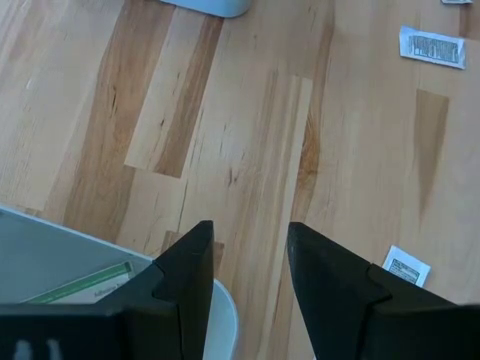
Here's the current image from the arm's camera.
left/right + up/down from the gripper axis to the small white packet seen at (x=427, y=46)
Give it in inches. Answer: 7.0in right; 2.9in up.
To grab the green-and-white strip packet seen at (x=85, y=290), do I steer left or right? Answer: Left.
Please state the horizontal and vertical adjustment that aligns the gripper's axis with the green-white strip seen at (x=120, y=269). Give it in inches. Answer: 3.3in left; 3.0in down.
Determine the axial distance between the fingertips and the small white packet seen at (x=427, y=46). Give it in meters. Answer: Roughly 0.231m.
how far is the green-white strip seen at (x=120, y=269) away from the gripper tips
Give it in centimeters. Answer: Roughly 14.4cm.
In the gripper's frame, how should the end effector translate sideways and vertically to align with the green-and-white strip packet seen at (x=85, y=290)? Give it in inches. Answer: 4.2in left; 3.4in down.
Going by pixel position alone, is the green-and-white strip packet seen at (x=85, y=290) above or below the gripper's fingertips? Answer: Below.
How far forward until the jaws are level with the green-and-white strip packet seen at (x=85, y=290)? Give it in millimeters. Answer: Roughly 84mm.
